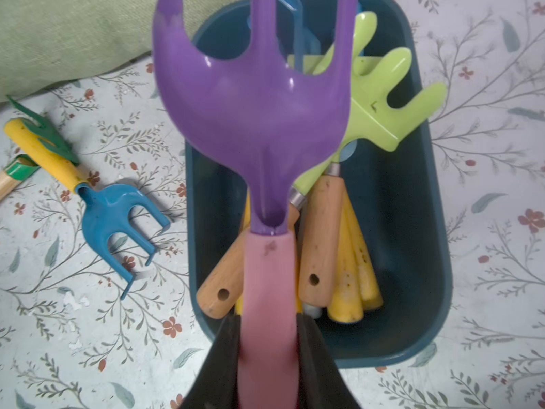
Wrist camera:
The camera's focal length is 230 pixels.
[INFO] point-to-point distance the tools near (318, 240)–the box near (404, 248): 8.3 centimeters
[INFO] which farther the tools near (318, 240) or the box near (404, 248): the box
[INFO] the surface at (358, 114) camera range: 14.9 centimeters
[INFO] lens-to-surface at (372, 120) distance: 15.0 centimeters
